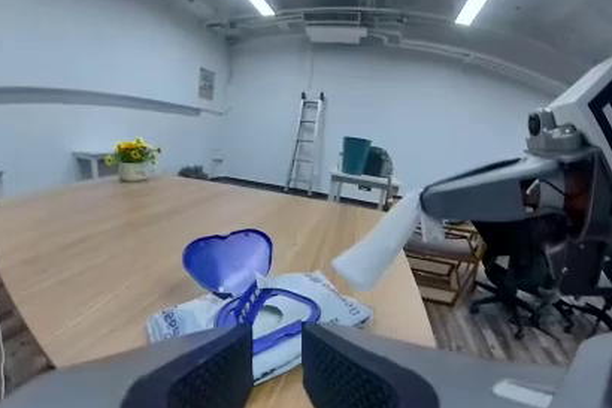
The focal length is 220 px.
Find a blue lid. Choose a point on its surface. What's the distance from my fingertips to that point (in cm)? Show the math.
Where the fingertips would meet: at (291, 316), depth ~ 11.0 cm
Blue lid: at (223, 263), depth ~ 25.1 cm
Ahead = object depth - fingertip depth = 25.1 - 11.0 = 14.1 cm
Right of the fingertips ~ -6.9 cm
Down from the fingertips ~ 0.5 cm
Straight-line distance = sqrt(ahead**2 + right**2 + down**2) = sqrt(14.1**2 + (-6.9)**2 + 0.5**2) = 15.7 cm
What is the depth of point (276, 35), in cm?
366.2
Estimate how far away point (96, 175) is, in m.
2.047
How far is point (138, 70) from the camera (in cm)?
247.3
